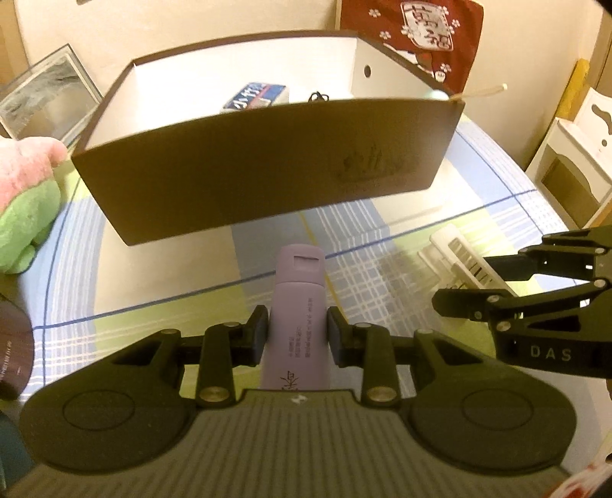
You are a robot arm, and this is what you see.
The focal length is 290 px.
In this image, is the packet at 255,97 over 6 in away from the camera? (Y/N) Y
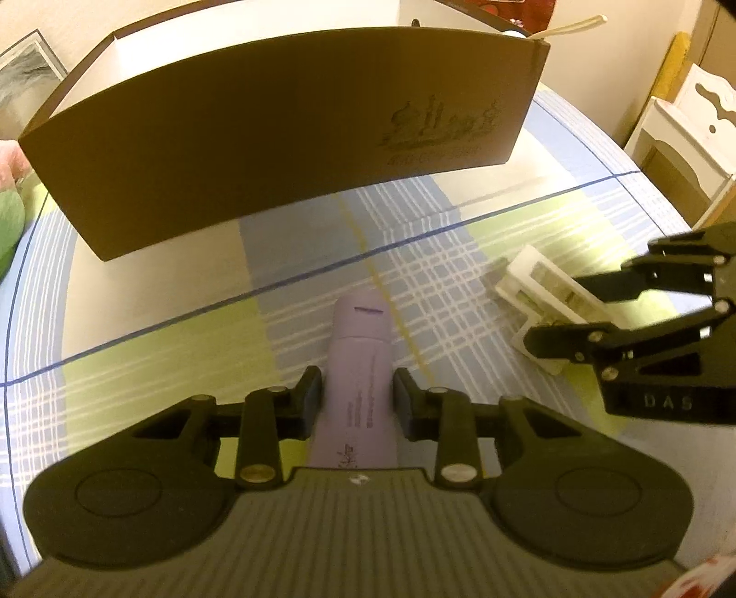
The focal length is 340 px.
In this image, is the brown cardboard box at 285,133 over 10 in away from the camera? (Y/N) N
